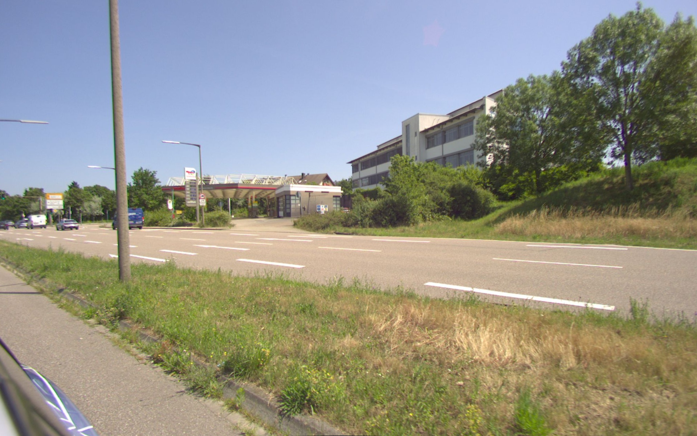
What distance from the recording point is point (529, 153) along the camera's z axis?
28.4 metres

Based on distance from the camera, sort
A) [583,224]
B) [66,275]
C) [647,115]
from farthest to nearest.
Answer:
1. [647,115]
2. [583,224]
3. [66,275]

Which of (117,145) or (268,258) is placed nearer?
(117,145)

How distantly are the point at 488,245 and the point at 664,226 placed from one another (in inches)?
249

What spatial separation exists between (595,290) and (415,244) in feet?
30.3

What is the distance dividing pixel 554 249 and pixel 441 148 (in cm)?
4659

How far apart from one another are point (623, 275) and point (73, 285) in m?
11.3

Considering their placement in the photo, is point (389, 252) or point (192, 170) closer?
point (389, 252)

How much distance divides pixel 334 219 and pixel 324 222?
53.4 inches

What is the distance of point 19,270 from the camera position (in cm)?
1133

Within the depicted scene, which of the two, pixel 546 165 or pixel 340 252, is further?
pixel 546 165

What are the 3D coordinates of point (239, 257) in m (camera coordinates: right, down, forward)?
(-3.80, 1.44, 13.23)

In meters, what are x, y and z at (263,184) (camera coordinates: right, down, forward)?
(-15.60, -6.26, 71.03)

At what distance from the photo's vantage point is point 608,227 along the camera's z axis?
14.6m

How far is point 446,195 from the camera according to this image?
1162 inches

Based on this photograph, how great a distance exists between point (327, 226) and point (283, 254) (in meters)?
12.8

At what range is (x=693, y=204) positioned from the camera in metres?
17.9

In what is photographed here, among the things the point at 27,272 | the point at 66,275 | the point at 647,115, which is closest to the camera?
the point at 66,275

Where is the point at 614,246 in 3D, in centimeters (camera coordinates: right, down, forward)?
(904, 95, 1205)

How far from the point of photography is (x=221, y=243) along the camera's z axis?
66.6ft

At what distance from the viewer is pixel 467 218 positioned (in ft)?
103

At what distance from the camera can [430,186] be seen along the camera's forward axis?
30.8 meters

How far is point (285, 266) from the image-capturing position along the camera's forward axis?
10.5 metres
